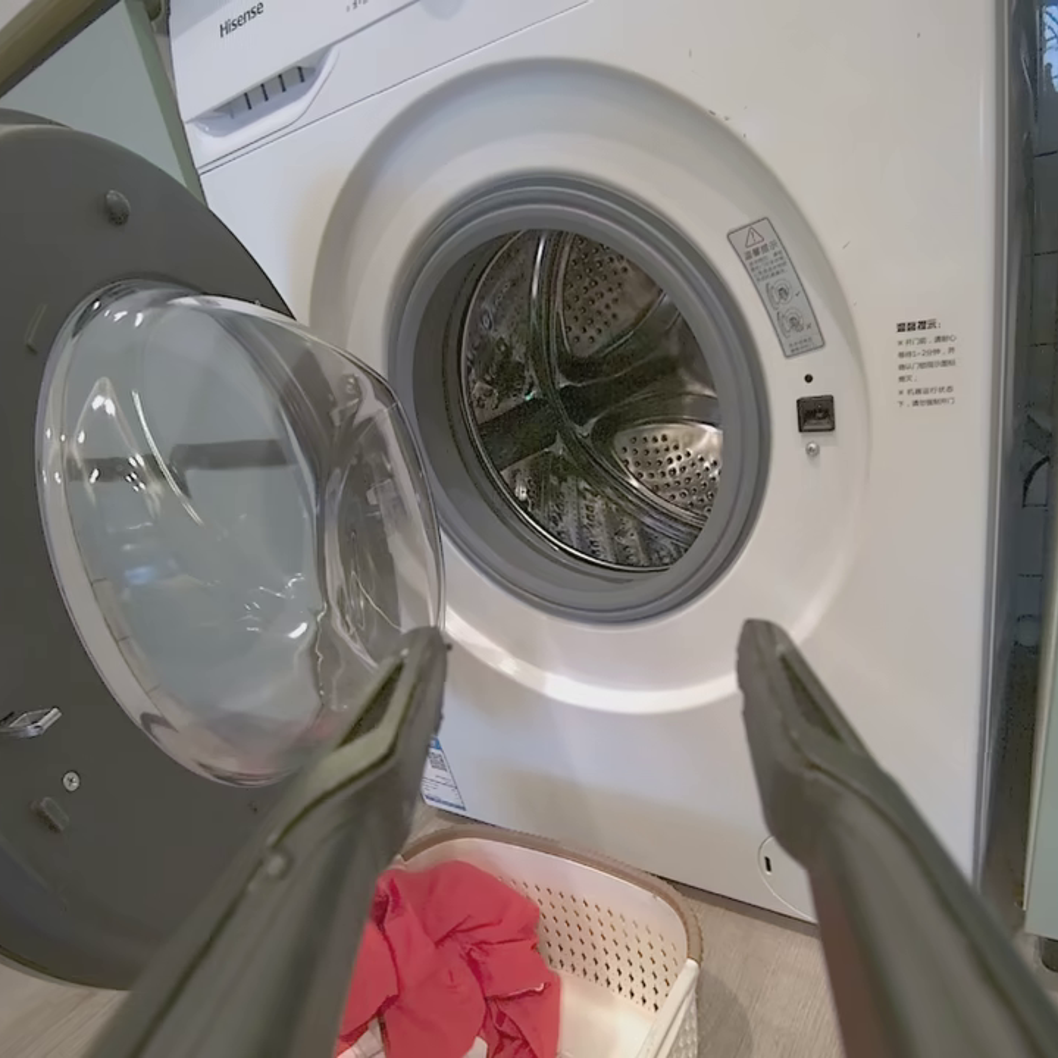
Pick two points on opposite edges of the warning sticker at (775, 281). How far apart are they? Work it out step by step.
Real span: about 8.3 cm
Endpoints: (748, 226), (810, 352)
Apparent span = sqrt((810 - 748)^2 + (352 - 226)^2) = 140 px
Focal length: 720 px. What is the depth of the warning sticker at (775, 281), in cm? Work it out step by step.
Depth = focal length * real span / apparent span = 720 * 8.3 / 140 = 42.7 cm
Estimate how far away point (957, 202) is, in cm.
35.2
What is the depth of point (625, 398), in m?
0.838
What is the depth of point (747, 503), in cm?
50.0
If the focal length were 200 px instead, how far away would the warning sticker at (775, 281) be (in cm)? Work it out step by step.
Depth = focal length * real span / apparent span = 200 * 8.3 / 140 = 11.9 cm
